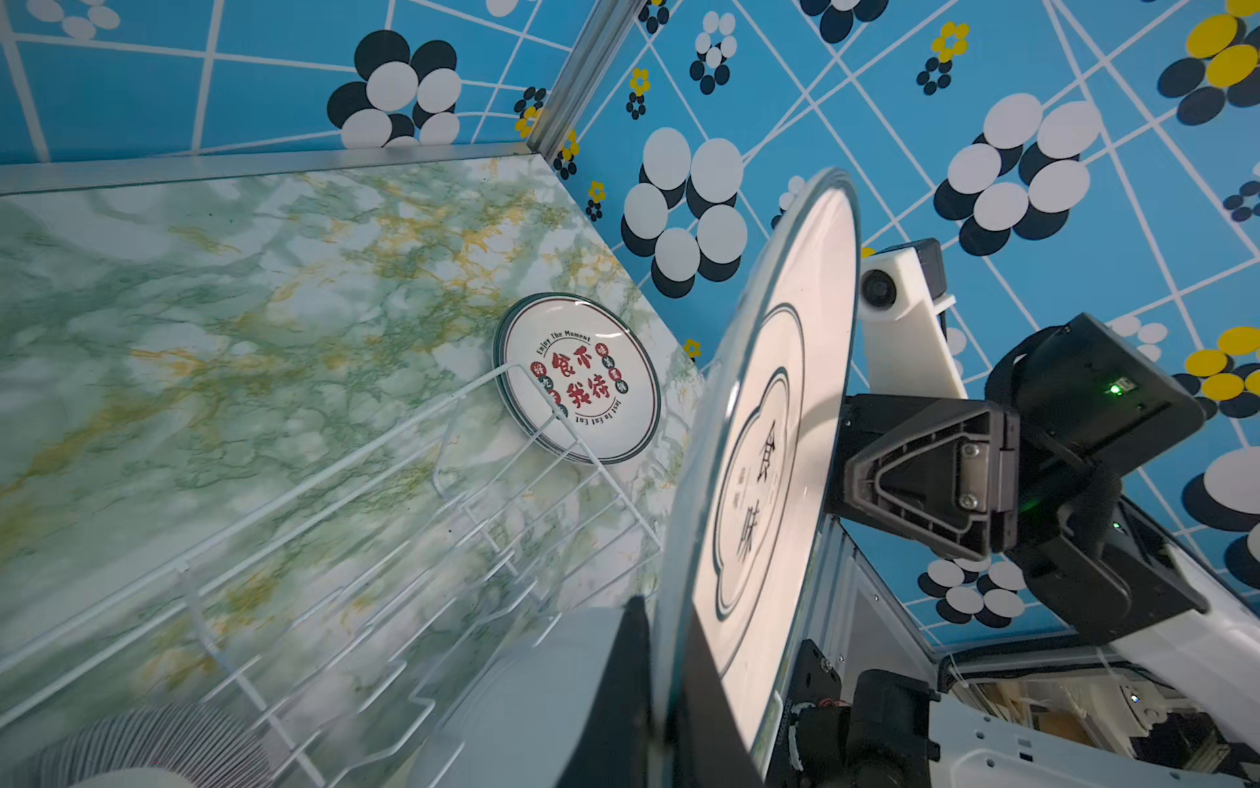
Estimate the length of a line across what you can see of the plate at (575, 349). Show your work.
Physical size ≈ 20.3 cm
Opposite edges: (495, 340), (660, 407)
Apparent size = √((660 - 495)² + (407 - 340)²) = 178 px
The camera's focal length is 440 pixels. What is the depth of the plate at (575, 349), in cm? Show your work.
Depth = focal length × physical size / apparent size = 440 × 20.3 / 178 = 50.2 cm
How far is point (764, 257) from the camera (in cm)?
8.2
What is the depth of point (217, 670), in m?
0.25
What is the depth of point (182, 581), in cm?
25.7
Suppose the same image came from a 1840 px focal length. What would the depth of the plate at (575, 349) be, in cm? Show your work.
Depth = focal length × physical size / apparent size = 1840 × 20.3 / 178 = 209.8 cm
